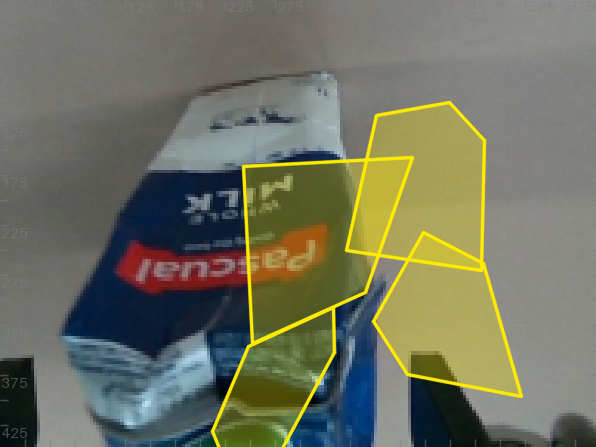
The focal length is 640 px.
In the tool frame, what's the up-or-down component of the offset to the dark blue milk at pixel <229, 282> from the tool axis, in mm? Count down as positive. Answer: -24
